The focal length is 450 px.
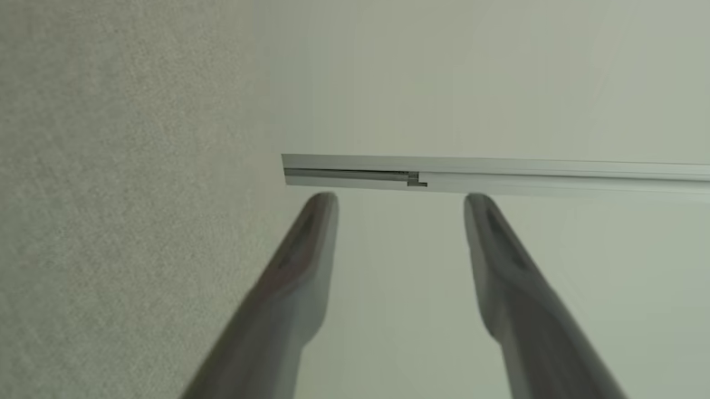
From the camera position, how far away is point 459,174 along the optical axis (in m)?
0.74

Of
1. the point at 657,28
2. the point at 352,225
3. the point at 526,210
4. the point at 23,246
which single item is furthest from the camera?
the point at 352,225

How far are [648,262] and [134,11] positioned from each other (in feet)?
2.94

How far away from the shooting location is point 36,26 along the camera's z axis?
162 mm

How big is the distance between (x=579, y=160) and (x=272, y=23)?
533 millimetres

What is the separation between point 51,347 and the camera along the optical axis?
17.8cm

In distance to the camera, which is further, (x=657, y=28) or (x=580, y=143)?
(x=580, y=143)

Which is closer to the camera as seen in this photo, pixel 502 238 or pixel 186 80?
pixel 502 238

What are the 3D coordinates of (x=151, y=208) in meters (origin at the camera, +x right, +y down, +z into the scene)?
(-0.099, 0.004, 0.230)

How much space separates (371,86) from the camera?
0.68m

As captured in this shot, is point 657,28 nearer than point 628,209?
Yes

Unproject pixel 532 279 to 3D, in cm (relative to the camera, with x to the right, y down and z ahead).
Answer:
(3.4, 1.6, 8.3)

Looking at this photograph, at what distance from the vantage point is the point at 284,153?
2.534 ft

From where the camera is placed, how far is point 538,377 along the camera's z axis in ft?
0.23

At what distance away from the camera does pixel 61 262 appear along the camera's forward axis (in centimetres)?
18.0

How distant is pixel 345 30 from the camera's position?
0.65 meters

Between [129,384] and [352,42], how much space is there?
21.60 inches

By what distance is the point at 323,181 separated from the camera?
0.79 metres

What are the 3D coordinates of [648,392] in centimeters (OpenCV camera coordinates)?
(67.3, 44.8, 94.5)

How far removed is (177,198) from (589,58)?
60.5cm

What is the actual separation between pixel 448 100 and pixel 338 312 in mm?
512

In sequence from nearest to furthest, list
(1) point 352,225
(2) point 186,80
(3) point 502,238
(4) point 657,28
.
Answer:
(3) point 502,238
(2) point 186,80
(4) point 657,28
(1) point 352,225

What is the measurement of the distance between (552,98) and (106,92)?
62.1 centimetres
